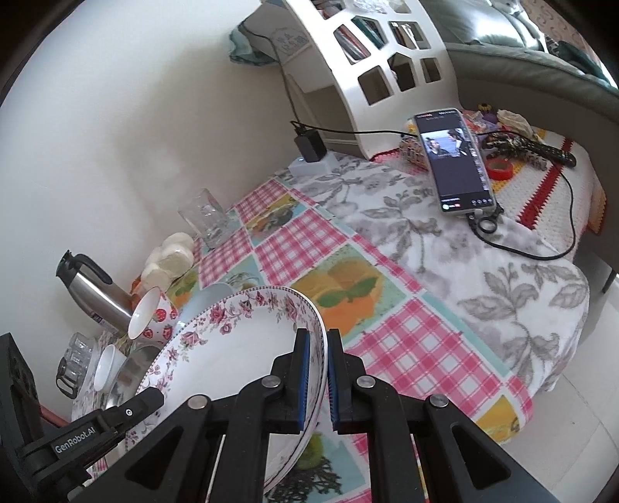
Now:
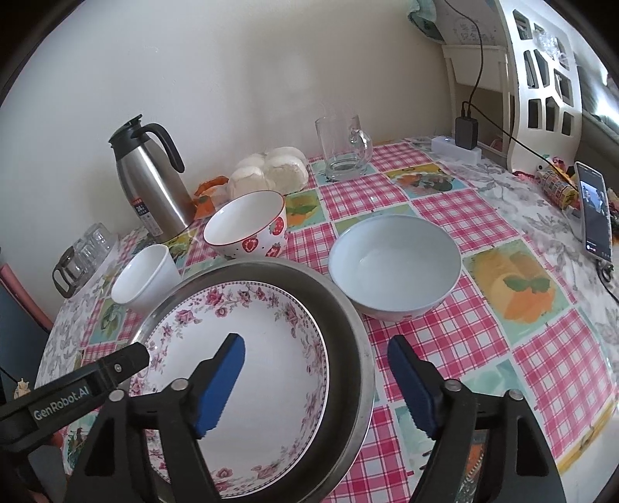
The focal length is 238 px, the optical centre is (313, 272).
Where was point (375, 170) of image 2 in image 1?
[241, 224]
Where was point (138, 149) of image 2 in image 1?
[78, 275]
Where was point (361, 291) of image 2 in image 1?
hidden
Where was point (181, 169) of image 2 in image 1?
[109, 282]
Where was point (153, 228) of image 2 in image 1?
[110, 329]
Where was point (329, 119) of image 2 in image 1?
[189, 201]
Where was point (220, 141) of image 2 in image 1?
[135, 241]
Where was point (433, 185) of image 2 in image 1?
[276, 221]
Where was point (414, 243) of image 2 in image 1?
hidden
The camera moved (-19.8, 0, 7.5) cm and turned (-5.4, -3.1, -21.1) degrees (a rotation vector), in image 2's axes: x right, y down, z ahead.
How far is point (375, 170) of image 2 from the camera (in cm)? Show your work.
Same point in image 1: (241, 224)
Lens distortion: too large to triangulate
Estimated depth ~ 42.4 cm
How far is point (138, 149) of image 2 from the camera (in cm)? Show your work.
Same point in image 1: (78, 275)
Lens distortion: too large to triangulate
Estimated depth ~ 32.5 cm
